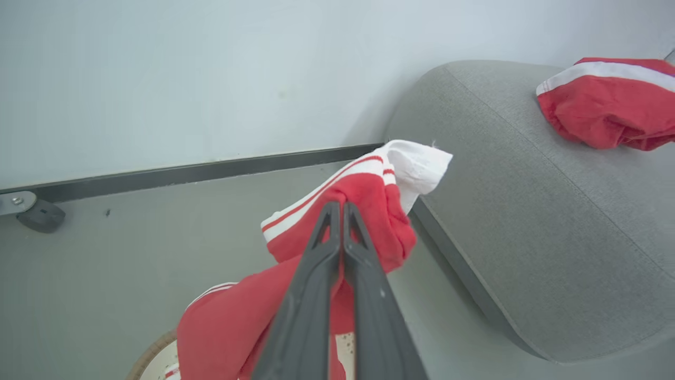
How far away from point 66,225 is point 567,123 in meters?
0.833

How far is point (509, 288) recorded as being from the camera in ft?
1.332

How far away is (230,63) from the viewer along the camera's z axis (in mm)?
405

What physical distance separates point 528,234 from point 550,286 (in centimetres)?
7.7

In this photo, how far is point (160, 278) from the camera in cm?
42.9

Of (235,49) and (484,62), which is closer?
(235,49)

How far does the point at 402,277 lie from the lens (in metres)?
0.536

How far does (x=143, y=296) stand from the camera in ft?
1.333

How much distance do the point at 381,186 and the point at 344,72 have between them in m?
0.452

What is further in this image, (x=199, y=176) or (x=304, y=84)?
(x=199, y=176)

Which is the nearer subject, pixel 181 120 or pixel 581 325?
pixel 581 325

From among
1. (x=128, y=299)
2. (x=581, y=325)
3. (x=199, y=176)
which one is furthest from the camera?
(x=199, y=176)

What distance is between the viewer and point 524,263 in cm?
38.0

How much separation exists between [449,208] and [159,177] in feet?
1.904

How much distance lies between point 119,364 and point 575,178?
0.691m

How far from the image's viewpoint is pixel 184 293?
424mm

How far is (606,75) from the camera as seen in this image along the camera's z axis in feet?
1.104

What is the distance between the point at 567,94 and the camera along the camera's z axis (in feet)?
1.198

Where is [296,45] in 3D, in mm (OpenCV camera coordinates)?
(-68, -233, 425)

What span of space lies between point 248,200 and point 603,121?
608 mm

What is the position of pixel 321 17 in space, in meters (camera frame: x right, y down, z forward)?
(-0.024, -0.267, 0.404)

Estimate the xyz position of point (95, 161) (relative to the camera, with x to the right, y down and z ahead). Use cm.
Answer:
(-43.1, -4.0, 44.0)

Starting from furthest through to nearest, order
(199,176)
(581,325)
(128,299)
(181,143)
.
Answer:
(199,176) > (181,143) > (128,299) > (581,325)
